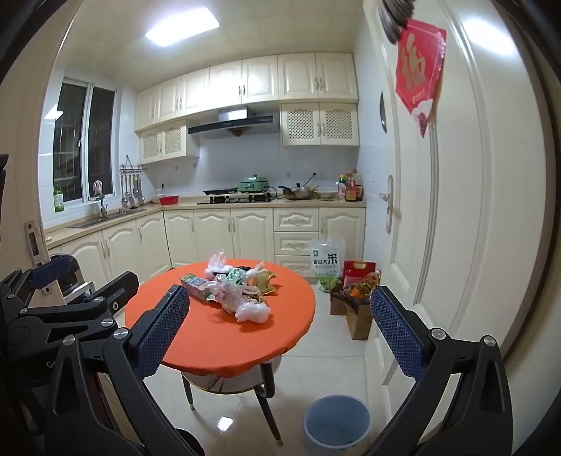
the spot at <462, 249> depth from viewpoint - 333 millimetres.
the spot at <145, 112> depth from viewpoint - 2117 millimetres.
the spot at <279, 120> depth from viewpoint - 2084 millimetres.
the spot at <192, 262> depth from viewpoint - 2188 millimetres.
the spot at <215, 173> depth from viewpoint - 2511 millimetres.
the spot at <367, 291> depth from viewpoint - 1277 millimetres.
